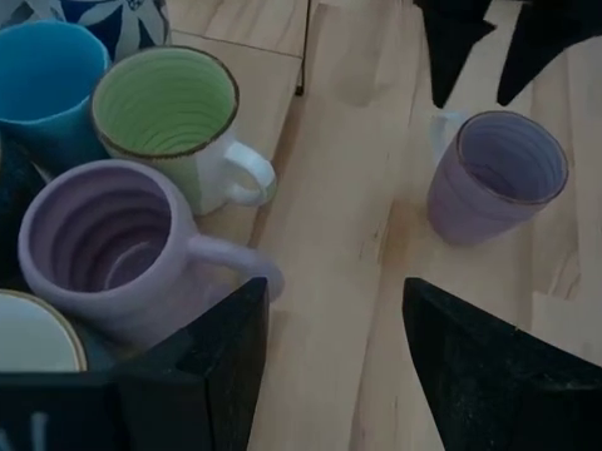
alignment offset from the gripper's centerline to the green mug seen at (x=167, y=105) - 10.3 cm to the left, then 4.1 cm up
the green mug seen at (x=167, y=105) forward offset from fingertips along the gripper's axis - 18.7 cm
